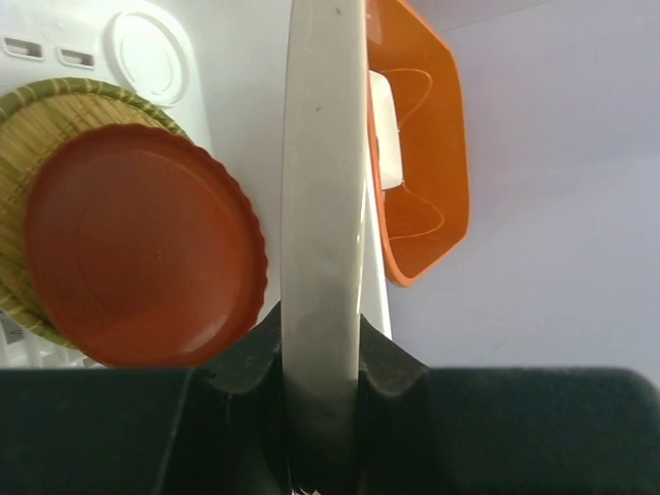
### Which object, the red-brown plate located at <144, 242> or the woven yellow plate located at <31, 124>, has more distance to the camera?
red-brown plate

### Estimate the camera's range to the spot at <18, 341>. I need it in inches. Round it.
9

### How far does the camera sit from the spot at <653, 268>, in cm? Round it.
58

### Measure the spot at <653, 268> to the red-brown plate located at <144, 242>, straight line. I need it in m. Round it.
0.68

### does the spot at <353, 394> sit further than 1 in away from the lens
Yes

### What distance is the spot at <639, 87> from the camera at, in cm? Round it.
54

